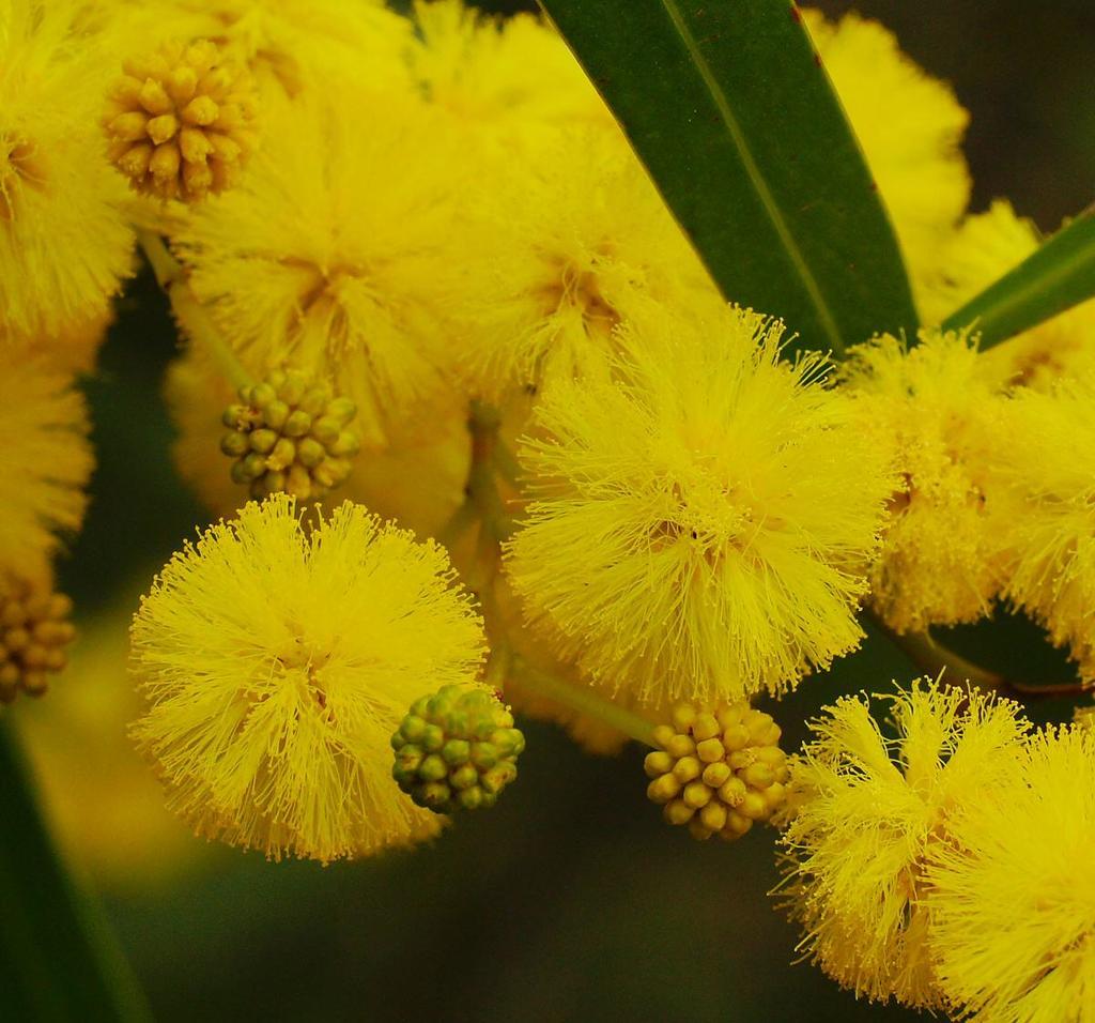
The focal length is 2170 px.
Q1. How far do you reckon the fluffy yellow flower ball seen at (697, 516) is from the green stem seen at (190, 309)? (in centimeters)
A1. 1.6 cm

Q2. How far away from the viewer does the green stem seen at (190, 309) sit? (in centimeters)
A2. 6.2 cm

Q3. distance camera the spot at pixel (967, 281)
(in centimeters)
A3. 7.0 cm

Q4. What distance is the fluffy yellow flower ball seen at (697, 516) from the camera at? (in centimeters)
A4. 5.6 cm

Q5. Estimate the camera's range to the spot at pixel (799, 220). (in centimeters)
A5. 6.2 cm

